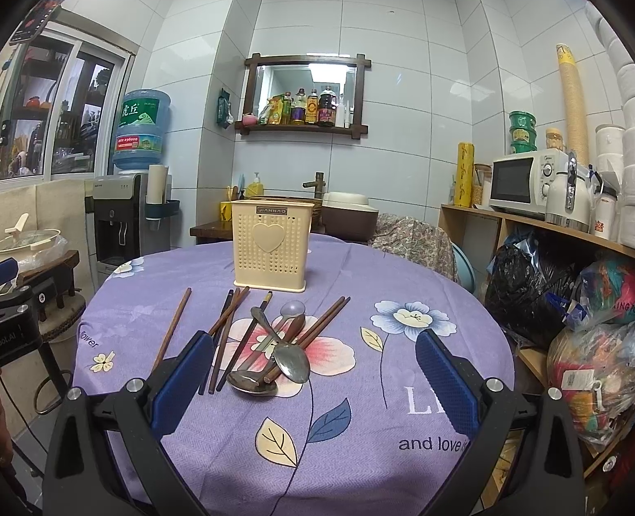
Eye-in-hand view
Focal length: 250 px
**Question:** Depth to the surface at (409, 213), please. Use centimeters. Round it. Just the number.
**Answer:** 141

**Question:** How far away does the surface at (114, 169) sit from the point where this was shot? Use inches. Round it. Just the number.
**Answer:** 37

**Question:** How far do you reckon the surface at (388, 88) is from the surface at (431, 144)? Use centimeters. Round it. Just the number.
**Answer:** 43

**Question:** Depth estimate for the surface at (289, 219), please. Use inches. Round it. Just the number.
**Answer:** 16

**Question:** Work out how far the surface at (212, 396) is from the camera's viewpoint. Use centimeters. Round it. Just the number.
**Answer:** 19

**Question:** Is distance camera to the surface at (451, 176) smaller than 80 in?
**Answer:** yes

